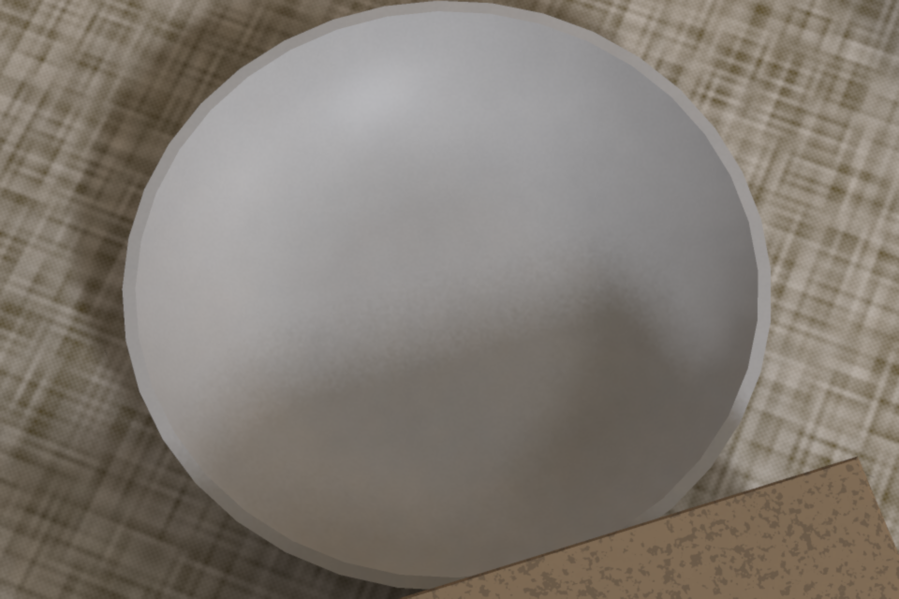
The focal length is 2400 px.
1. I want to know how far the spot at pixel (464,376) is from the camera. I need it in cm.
Around 57.2 centimetres.
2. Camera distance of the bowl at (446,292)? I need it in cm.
Somewhere near 58.1 centimetres.
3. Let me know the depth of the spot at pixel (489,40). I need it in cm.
Approximately 58.8 centimetres.
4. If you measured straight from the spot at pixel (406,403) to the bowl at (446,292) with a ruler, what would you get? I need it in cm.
I get 3.1 centimetres.
